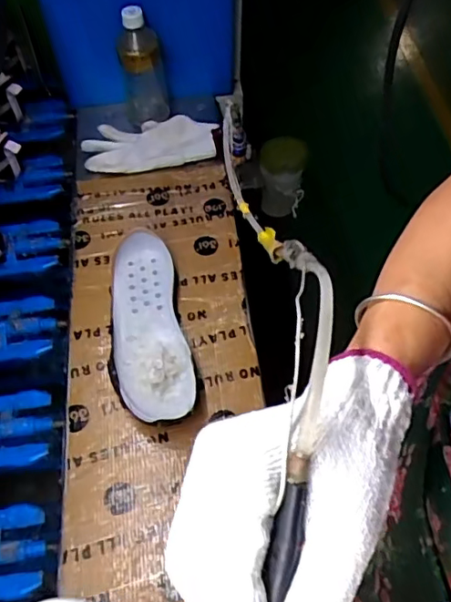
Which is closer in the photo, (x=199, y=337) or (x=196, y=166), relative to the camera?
(x=199, y=337)

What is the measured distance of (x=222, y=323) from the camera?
701mm

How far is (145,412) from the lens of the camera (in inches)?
23.67

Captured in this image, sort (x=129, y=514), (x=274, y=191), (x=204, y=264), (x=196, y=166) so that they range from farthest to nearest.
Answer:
(x=274, y=191)
(x=196, y=166)
(x=204, y=264)
(x=129, y=514)

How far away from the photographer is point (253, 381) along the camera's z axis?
0.664m

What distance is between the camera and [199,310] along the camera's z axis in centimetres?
71.0

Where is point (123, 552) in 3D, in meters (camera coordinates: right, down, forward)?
(-0.104, 0.256, 0.563)

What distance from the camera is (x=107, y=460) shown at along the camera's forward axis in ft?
1.994

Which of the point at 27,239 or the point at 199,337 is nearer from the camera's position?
the point at 199,337

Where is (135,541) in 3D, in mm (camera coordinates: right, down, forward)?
(-93, 247, 568)

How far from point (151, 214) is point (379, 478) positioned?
608mm

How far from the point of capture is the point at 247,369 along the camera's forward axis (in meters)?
0.672

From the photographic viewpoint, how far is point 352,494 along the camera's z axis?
23.0 centimetres

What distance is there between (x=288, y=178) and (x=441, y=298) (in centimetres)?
60.5

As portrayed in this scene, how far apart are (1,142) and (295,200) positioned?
1.571 feet

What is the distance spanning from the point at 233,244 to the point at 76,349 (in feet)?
0.835

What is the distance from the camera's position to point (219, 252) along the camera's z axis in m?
0.758

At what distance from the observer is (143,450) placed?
2.030 feet

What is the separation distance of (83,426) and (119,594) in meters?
0.176

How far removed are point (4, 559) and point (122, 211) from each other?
0.459 m

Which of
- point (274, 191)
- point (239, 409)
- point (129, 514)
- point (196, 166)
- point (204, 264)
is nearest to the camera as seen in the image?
point (129, 514)

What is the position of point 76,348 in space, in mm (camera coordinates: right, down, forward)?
(-183, 58, 674)
